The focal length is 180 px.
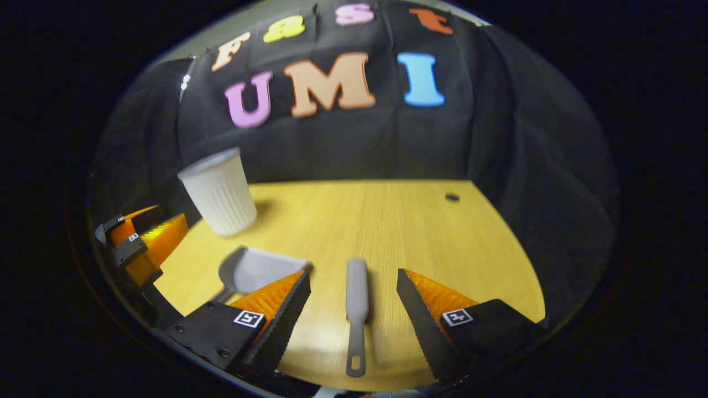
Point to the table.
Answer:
(415, 232)

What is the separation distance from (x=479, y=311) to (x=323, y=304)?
0.227 m

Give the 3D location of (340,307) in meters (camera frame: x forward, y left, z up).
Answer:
(0.237, 0.013, -0.152)

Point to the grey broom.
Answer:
(357,304)

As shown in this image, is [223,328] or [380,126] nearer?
[223,328]

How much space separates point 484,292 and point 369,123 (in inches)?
20.24

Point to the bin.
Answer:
(218, 190)

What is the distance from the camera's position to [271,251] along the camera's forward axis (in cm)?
34.5

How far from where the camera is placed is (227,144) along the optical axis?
0.525 meters

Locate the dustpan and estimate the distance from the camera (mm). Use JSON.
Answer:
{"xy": [254, 271], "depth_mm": 300}

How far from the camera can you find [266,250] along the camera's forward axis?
0.348 m

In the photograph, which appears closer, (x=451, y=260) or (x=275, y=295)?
(x=275, y=295)

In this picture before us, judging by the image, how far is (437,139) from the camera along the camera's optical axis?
43.5cm

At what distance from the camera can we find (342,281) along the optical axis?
278mm

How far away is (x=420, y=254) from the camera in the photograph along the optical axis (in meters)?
0.308

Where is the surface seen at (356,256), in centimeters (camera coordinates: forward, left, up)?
(32.0, -1.3, -8.2)

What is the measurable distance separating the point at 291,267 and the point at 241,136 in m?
0.545

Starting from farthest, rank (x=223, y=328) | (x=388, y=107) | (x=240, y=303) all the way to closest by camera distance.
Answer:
(x=388, y=107) → (x=240, y=303) → (x=223, y=328)

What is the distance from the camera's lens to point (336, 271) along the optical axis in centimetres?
29.7

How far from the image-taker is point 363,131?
45.6 centimetres

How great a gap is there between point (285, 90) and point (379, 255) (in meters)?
0.566
